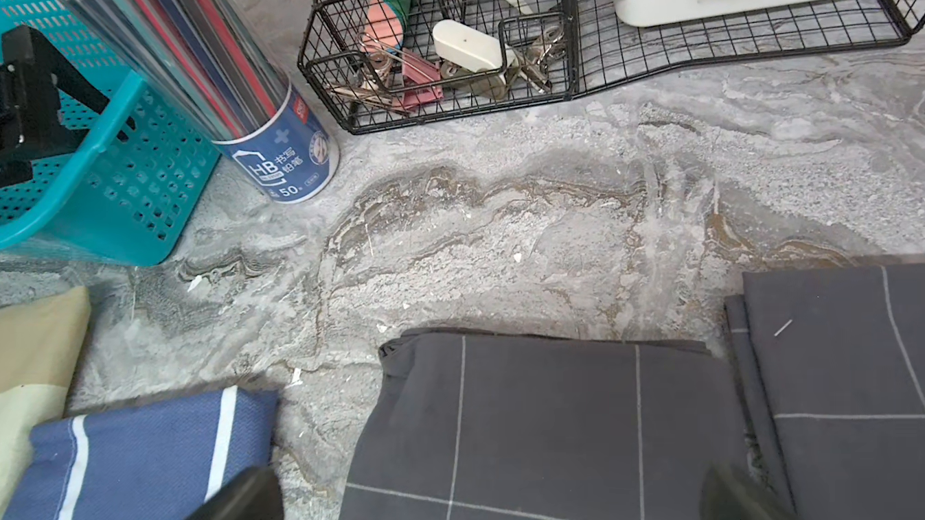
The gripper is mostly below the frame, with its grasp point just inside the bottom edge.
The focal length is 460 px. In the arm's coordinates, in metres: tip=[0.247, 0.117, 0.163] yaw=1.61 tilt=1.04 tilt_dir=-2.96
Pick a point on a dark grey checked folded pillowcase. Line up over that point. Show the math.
Dark grey checked folded pillowcase: at (540, 462)
Going straight down, the gripper lands at: (577, 517)
Error right in the image ≈ -0.016 m
Error up in the image ≈ 0.022 m
Image right, in the arm's axes = (cos(yaw), sin(yaw)) = (cos(1.61), sin(1.61)) = (-0.039, 0.999)
Image up, in the arm's axes = (-sin(yaw), cos(yaw)) = (-0.999, -0.039)
Move = error right · image right + error up · image up = -0.016 · (-0.039, 0.999) + 0.022 · (-0.999, -0.039) = (-0.021, -0.017) m
Target = tip + move = (0.247, 0.117) + (-0.021, -0.017) = (0.226, 0.100) m
Distance to move = √((-0.021)² + (-0.017)²) = 0.027 m
Lined up to begin with (within 0.02 m)? 0.027 ≥ 0.02, so no
